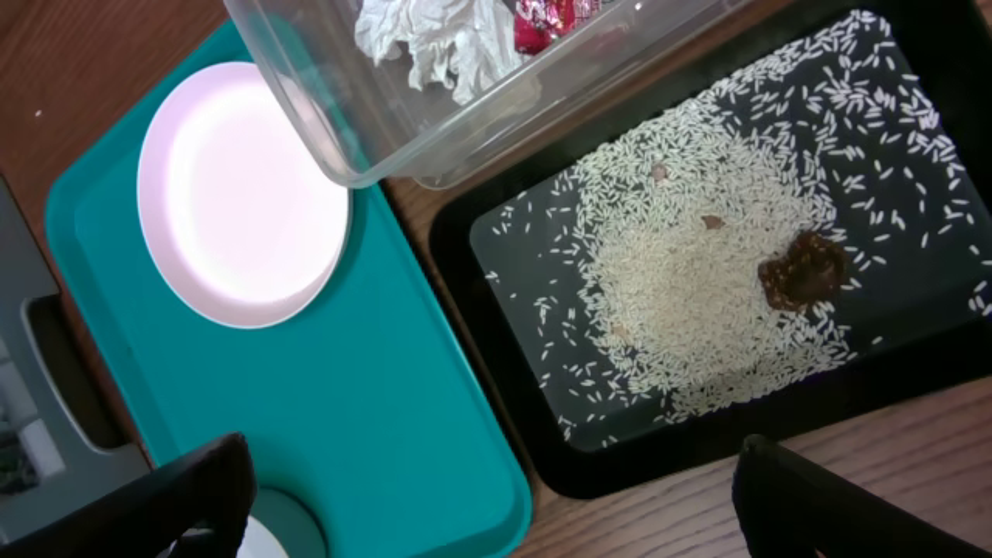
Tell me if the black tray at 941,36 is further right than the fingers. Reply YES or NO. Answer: YES
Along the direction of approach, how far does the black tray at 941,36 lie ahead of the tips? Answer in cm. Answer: 19.4 centimetres
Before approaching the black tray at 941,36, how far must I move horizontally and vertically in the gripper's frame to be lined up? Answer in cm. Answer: right: 21.3 centimetres / up: 7.7 centimetres
